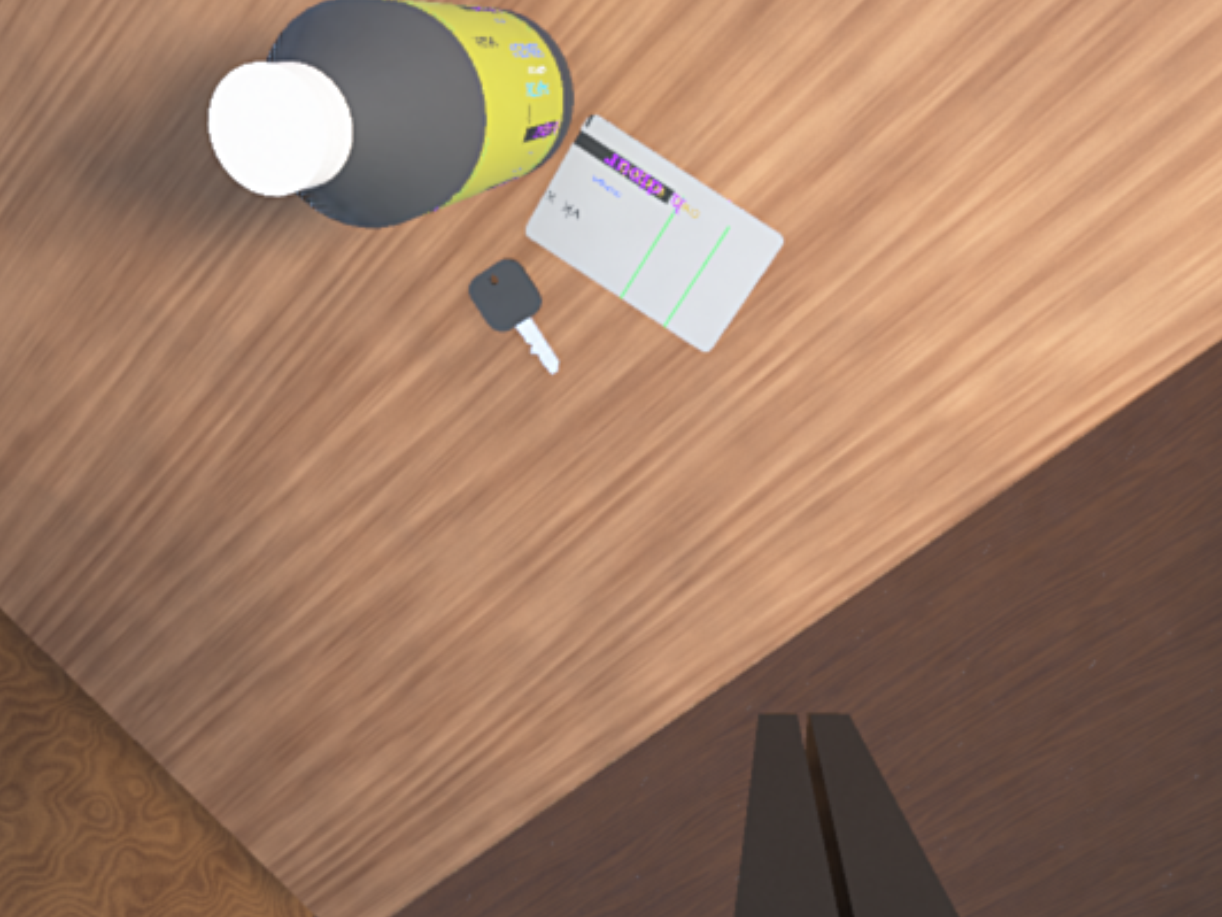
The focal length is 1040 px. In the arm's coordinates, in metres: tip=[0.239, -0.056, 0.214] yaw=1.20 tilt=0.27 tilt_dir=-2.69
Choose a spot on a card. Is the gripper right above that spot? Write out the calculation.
Card: at (653, 233)
Going straight down, the gripper lands at: (841, 307)
Gap right in the image ≈ -0.071 m
Gap up in the image ≈ 0.027 m
Image right, in the arm's axes = (cos(yaw), sin(yaw)) = (cos(1.20), sin(1.20)) = (0.362, 0.932)
Image up, in the arm's axes = (-sin(yaw), cos(yaw)) = (-0.932, 0.362)
Move = gap right × image right + gap up × image up = -0.071 × (0.362, 0.932) + 0.027 × (-0.932, 0.362) = (-0.051, -0.056) m
Target = tip + move = (0.239, -0.056) + (-0.051, -0.056) = (0.188, -0.112) m
Length of the move = √((-0.051)² + (-0.056)²) = 0.076 m
Lined up (within 0.02 m)? 0.076 ≥ 0.02, so no
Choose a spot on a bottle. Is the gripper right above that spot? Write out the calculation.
Bottle: at (393, 106)
Going straight down, the gripper lands at: (841, 307)
Gap right in the image ≈ -0.112 m
Gap up in the image ≈ 0.081 m
Image right, in the arm's axes = (cos(yaw), sin(yaw)) = (cos(1.20), sin(1.20)) = (0.362, 0.932)
Image up, in the arm's axes = (-sin(yaw), cos(yaw)) = (-0.932, 0.362)
Move = gap right × image right + gap up × image up = -0.112 × (0.362, 0.932) + 0.081 × (-0.932, 0.362) = (-0.116, -0.075) m
Target = tip + move = (0.239, -0.056) + (-0.116, -0.075) = (0.123, -0.131) m
Length of the move = √((-0.116)² + (-0.075)²) = 0.138 m
Lined up (within 0.02 m)? 0.138 ≥ 0.02, so no
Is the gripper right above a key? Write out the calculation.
Key: at (511, 304)
Going straight down, the gripper lands at: (841, 307)
Gap right in the image ≈ -0.128 m
Gap up in the image ≈ -0.002 m
Image right, in the arm's axes = (cos(yaw), sin(yaw)) = (cos(1.20), sin(1.20)) = (0.362, 0.932)
Image up, in the arm's axes = (-sin(yaw), cos(yaw)) = (-0.932, 0.362)
Move = gap right × image right + gap up × image up = -0.128 × (0.362, 0.932) + (-0.002) × (-0.932, 0.362) = (-0.044, -0.120) m
Target = tip + move = (0.239, -0.056) + (-0.044, -0.120) = (0.195, -0.176) m
Length of the move = √((-0.044)² + (-0.120)²) = 0.128 m
Lined up (within 0.02 m)? 0.128 ≥ 0.02, so no
